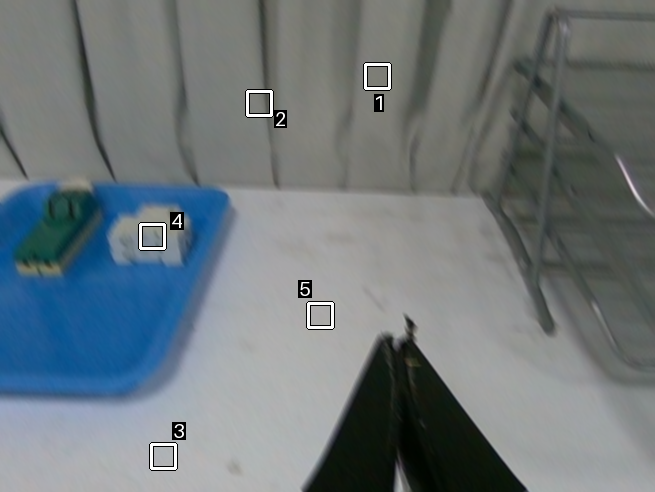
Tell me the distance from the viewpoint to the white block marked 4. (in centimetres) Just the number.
56.1
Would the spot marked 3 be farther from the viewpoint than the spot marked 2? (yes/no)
No.
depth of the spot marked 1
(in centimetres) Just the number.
62.2
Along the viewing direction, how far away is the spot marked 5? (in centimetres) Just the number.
51.8
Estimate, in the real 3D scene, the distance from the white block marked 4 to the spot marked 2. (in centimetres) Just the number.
21.2
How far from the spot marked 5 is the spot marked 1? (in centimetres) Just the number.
29.0
